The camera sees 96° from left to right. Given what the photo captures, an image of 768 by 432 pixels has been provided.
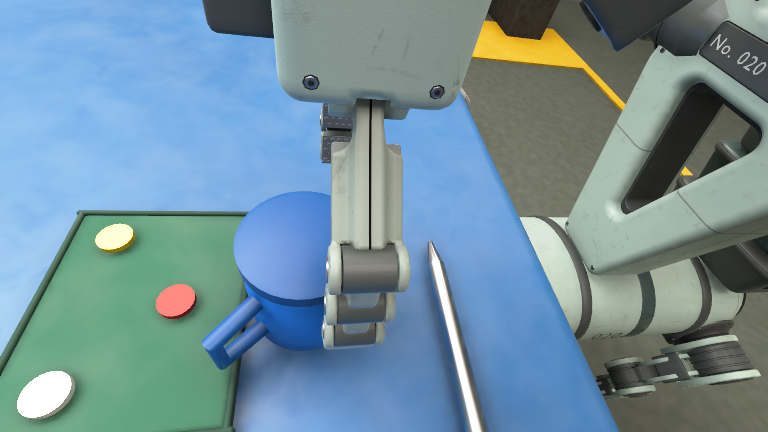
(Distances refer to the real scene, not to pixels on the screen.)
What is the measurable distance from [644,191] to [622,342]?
0.933 metres

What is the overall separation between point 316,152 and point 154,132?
15.2cm

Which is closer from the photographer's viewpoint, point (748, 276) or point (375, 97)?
point (375, 97)

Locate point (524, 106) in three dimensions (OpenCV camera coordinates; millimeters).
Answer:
(880, -686, 2193)

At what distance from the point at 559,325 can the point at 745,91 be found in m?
0.372

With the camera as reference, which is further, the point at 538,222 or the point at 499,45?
the point at 499,45

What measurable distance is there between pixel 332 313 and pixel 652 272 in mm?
742

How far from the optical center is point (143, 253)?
0.243 m

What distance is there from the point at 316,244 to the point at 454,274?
13.6cm

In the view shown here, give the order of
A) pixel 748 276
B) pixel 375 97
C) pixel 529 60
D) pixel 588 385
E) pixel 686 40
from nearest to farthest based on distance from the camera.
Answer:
pixel 375 97
pixel 588 385
pixel 686 40
pixel 748 276
pixel 529 60

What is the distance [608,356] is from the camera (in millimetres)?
1192

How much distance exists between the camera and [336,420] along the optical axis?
20.4 centimetres

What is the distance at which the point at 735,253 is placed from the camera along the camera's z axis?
609mm

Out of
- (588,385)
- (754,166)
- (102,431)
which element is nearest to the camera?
(102,431)

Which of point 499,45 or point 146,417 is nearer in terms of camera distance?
point 146,417

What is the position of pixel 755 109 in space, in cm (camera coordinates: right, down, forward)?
(40.7, -11.7, 38.3)

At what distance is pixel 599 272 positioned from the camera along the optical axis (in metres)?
0.597

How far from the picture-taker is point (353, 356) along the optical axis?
22.9 cm

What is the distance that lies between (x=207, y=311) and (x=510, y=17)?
3.253m

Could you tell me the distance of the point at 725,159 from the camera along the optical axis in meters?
0.621

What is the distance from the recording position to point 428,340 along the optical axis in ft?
0.800

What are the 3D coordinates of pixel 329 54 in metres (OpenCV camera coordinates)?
(-0.013, -0.039, 0.085)

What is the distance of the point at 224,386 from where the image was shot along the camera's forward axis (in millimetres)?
199
